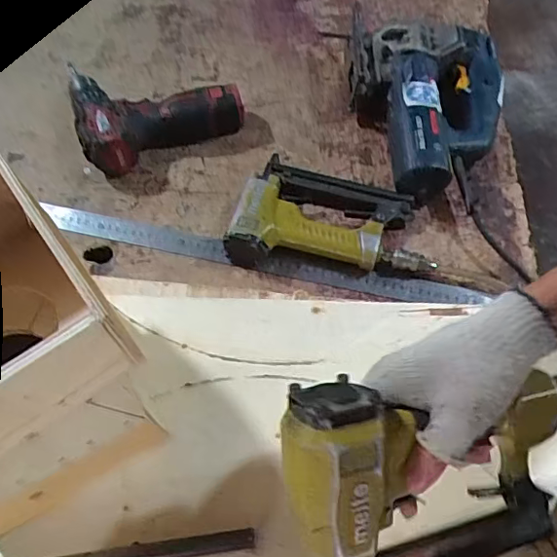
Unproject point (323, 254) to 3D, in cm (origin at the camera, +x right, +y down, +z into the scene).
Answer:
(5.1, -2.7, 62.4)

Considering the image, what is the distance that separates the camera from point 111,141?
25.79 inches

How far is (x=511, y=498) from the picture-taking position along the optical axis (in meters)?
0.419

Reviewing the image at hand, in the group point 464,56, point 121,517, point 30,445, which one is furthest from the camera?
point 464,56

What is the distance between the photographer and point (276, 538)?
477 millimetres

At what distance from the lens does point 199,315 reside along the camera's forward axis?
0.572 metres

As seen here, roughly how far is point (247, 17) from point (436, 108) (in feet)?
1.231

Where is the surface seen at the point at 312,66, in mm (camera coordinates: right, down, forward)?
(48, -303, 789)

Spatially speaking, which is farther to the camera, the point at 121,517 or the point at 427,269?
the point at 427,269

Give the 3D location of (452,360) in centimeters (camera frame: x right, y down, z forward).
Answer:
(11.4, 5.4, 36.1)

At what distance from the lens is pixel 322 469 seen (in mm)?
324

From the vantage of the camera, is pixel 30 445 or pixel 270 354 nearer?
pixel 30 445

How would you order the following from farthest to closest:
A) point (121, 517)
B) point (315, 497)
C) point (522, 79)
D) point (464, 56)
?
point (522, 79) > point (464, 56) > point (121, 517) > point (315, 497)

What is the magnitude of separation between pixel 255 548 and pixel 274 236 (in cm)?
32.0

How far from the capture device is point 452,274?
61.7 cm

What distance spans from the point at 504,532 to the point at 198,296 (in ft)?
1.161

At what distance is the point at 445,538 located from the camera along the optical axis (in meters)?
0.400

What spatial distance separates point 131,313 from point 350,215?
10.63 inches

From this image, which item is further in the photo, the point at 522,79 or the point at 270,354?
the point at 522,79

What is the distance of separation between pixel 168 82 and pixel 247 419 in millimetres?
502

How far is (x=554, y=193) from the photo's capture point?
154.3cm

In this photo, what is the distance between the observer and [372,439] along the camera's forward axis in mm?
331

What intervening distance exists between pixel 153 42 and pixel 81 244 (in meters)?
0.352
